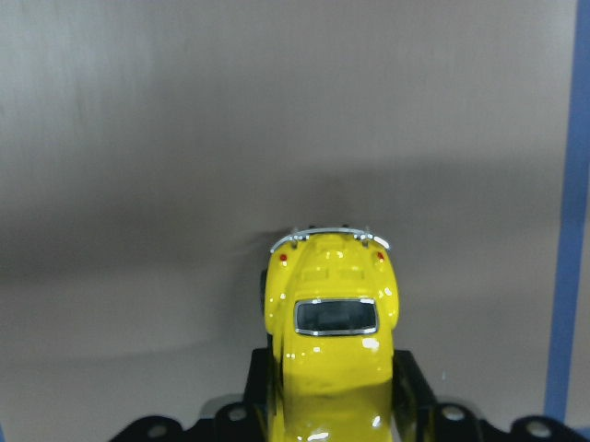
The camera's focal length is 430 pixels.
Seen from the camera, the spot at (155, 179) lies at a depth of 15.6 cm.
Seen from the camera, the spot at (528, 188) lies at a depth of 16.1 cm.
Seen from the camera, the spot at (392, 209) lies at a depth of 16.2 cm.
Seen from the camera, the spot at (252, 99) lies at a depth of 15.0 cm.
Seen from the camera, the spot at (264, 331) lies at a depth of 17.3 cm.
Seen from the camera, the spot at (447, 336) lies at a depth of 17.6 cm.
